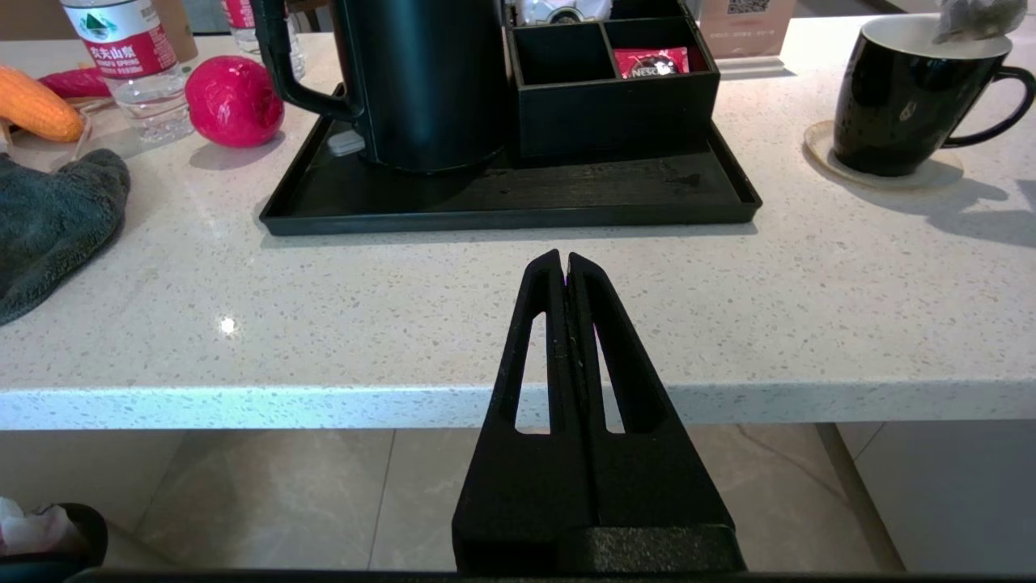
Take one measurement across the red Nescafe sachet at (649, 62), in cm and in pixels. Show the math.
Actual size ≈ 6.2 cm
Opposite edges: (618, 63), (688, 61)
Size in pixels = √((688 − 618)² + (63 − 61)²) = 70 px
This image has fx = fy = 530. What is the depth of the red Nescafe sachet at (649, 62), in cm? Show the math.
Depth = focal length × actual size / size in pixels = 530 × 6.2 / 70 = 46.9 cm
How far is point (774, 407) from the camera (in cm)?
29.1
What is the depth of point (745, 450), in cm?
115.3
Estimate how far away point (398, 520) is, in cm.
108.3
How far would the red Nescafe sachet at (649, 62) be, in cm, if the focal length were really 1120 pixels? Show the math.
Depth = focal length × actual size / size in pixels = 1120 × 6.2 / 70 = 99.2 cm
